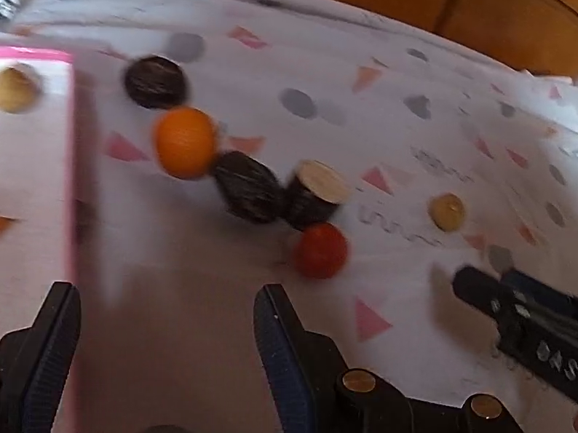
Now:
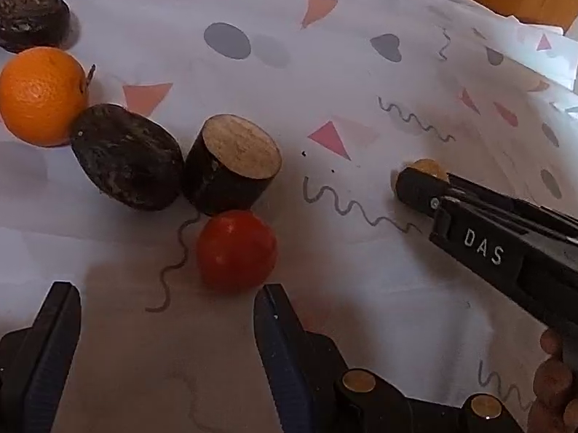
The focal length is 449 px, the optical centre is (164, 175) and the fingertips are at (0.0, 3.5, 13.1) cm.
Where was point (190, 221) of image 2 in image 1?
[289, 232]
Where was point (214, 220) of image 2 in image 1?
[306, 231]
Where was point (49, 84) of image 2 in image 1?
[197, 135]
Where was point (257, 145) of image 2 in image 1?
[332, 181]
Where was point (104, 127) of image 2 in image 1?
[238, 165]
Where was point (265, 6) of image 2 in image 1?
[325, 76]
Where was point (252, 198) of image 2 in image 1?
[328, 217]
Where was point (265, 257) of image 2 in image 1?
[341, 256]
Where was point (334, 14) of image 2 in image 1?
[378, 82]
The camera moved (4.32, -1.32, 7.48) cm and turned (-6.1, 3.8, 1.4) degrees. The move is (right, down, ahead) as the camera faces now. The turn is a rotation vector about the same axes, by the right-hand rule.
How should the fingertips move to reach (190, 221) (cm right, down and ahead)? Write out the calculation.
Match in image 1: (289, 232)
Lens distortion: too large to triangulate
Estimated depth ≈ 17.5 cm
Right of the camera = (x - centre x) * depth / focal length = (190 - 164) * 17.5 / 449 = 1.0 cm
Down from the camera = (y - centre y) * depth / focal length = (221 - 175) * 17.5 / 449 = 1.8 cm
From the fingertips = (right, down, depth) - fingertips = (1.0, 1.8, 17.5) - (0.0, 3.5, 13.1) = (1.0, -1.7, 4.4) cm
Between the fingers? no
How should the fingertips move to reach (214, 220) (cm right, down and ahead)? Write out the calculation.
Match in image 1: (306, 231)
Lens distortion: too large to triangulate
Estimated depth ≈ 15.5 cm
Right of the camera = (x - centre x) * depth / focal length = (214 - 164) * 15.5 / 449 = 1.7 cm
Down from the camera = (y - centre y) * depth / focal length = (220 - 175) * 15.5 / 449 = 1.6 cm
From the fingertips = (right, down, depth) - fingertips = (1.7, 1.6, 15.5) - (0.0, 3.5, 13.1) = (1.7, -1.9, 2.4) cm
Between the fingers? no
